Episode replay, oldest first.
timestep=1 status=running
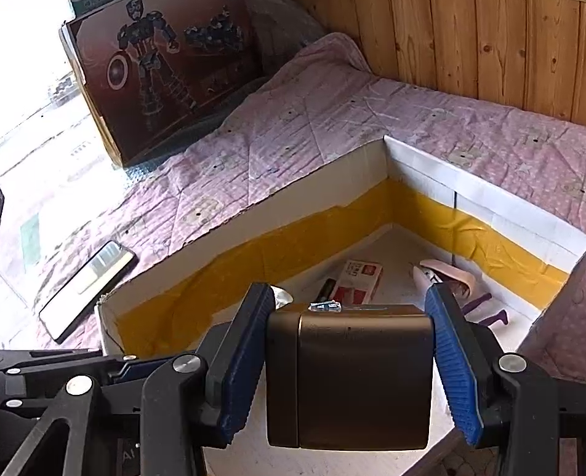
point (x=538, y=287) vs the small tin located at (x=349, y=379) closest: the small tin located at (x=349, y=379)
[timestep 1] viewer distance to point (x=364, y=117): 62.8 cm
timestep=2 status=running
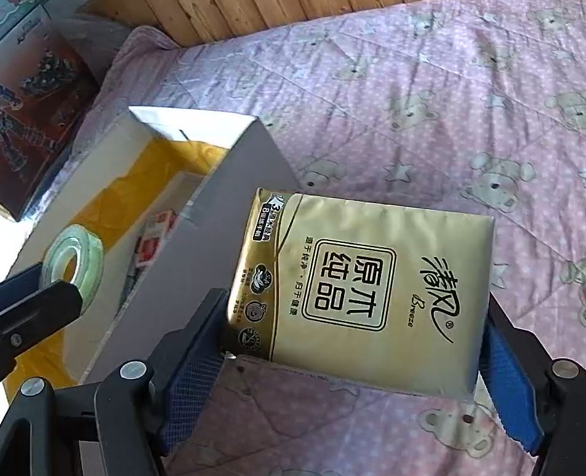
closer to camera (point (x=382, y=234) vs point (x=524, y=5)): point (x=382, y=234)
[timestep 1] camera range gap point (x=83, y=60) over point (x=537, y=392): 51.2 cm
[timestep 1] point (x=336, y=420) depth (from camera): 9.9 cm
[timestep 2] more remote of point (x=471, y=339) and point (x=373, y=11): point (x=373, y=11)
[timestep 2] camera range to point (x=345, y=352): 9.5 cm
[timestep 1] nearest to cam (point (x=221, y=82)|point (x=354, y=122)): point (x=354, y=122)
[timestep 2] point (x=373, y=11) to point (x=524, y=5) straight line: 23.3 cm
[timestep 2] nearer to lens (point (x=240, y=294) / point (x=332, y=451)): point (x=240, y=294)
